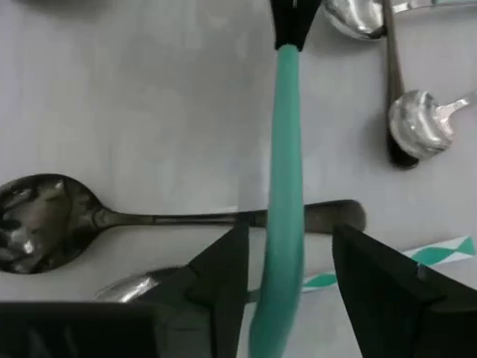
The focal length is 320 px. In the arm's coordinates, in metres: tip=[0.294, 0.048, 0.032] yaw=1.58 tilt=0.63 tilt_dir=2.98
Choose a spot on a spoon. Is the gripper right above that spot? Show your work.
Spoon: at (421, 130)
Going straight down, the gripper lands at: (291, 235)
Offset right in the picture ≈ 0.076 m
Offset up in the picture ≈ 0.056 m
Picture right, in the arm's axes = (cos(yaw), sin(yaw)) = (cos(1.58), sin(1.58)) = (-0.009, 1.000)
Picture up, in the arm's axes = (-sin(yaw), cos(yaw)) = (-1.000, -0.009)
Move = offset right × picture right + offset up × picture up = 0.076 × (-0.009, 1.000) + 0.056 × (-1.000, -0.009) = (-0.057, 0.075) m
Goal = tip + move = (0.294, 0.048) + (-0.057, 0.075) = (0.237, 0.123) m
Distance to move = √((-0.057)² + 0.075²) = 0.094 m
Lined up (within 0.02 m)? 0.094 ≥ 0.02, so no
